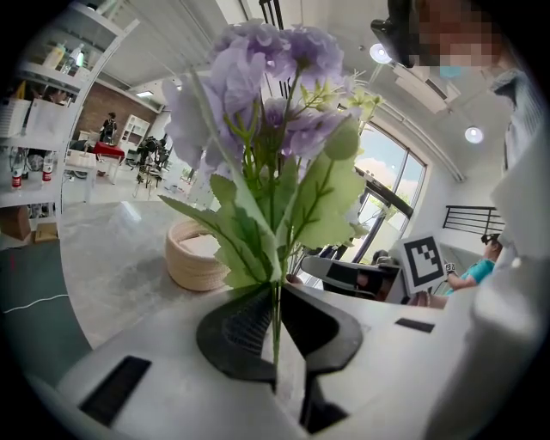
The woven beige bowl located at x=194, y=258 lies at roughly 7.6 inches from the camera.
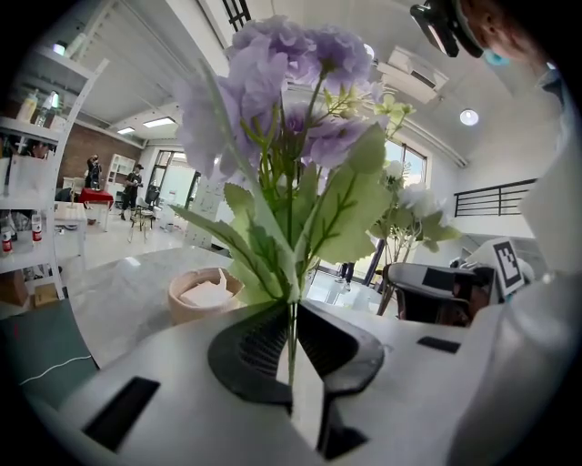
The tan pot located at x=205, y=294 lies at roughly 10.6 inches from the camera.
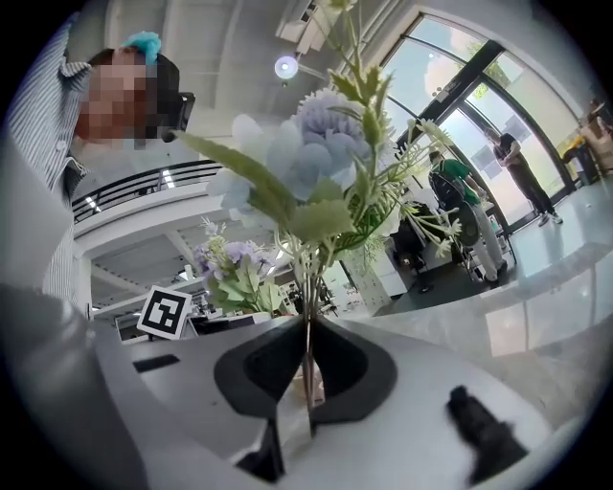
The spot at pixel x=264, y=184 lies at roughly 3.3 inches from the camera.
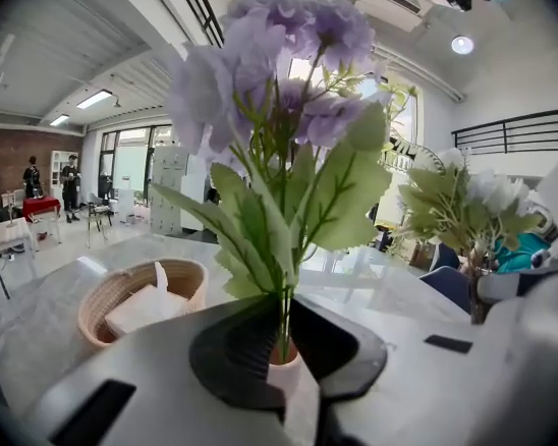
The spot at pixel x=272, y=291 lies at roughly 4.1 inches from the camera.
